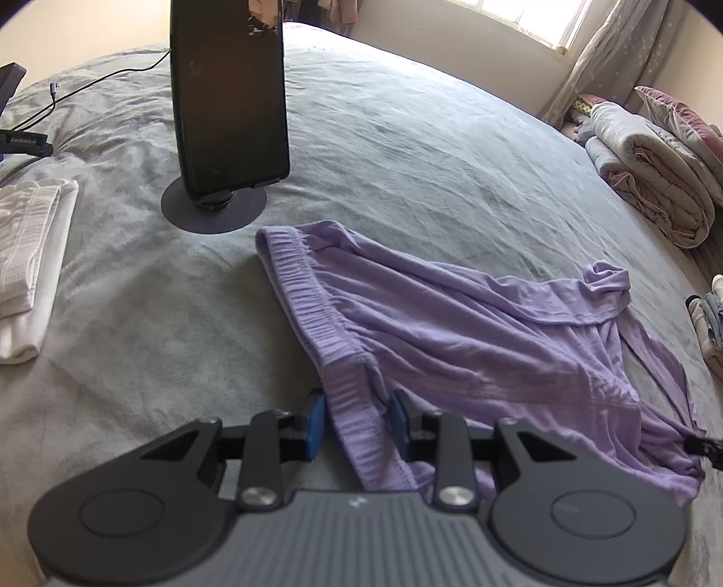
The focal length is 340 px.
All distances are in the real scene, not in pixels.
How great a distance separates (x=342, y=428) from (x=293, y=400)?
2.9cm

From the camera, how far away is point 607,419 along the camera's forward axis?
0.17 metres

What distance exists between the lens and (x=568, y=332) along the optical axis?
0.747ft

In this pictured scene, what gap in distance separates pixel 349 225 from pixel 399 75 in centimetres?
81.0

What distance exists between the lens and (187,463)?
66mm

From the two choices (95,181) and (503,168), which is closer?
(95,181)

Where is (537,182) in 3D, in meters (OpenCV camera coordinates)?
(0.308, -0.231, 0.483)

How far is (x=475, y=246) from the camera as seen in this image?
0.924ft

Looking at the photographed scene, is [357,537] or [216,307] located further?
[216,307]

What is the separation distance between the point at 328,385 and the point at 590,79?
101.23 inches

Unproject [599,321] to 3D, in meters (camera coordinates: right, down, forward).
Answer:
(0.223, 0.003, 0.252)

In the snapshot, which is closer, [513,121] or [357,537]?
[357,537]

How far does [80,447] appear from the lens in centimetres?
10.4

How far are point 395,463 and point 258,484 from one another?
89 millimetres

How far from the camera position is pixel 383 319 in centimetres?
17.6

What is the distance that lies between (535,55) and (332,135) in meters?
2.37

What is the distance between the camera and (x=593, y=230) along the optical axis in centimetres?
44.4

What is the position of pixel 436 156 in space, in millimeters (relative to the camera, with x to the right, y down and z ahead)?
(103, -210, 395)

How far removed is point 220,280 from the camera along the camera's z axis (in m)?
0.19

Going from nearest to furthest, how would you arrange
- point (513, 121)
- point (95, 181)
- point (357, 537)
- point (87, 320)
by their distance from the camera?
point (357, 537), point (87, 320), point (95, 181), point (513, 121)

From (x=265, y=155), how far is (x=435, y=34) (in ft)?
8.06

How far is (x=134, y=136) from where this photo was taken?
0.26 meters

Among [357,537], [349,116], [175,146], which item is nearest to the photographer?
[357,537]
